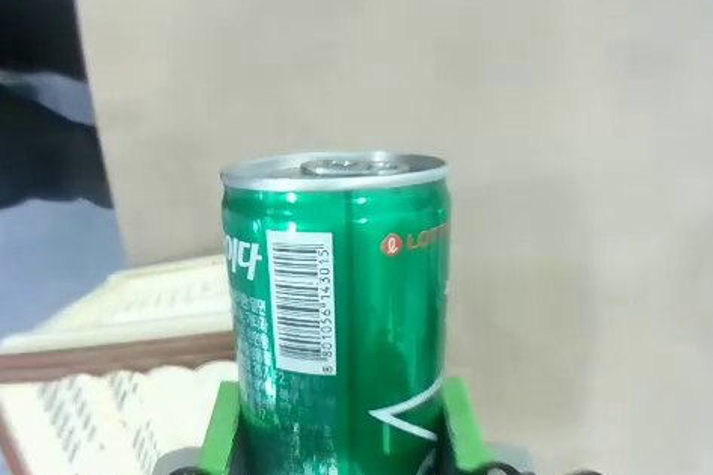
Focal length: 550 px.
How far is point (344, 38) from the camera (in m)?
0.391
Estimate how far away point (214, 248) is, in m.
0.450
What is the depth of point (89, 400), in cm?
38.4
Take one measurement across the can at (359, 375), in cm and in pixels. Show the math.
Actual size ≈ 4.5 cm
Endpoints: (240, 380), (441, 373)
Apparent size = √((441 − 240)² + (380 − 373)²) = 201 px
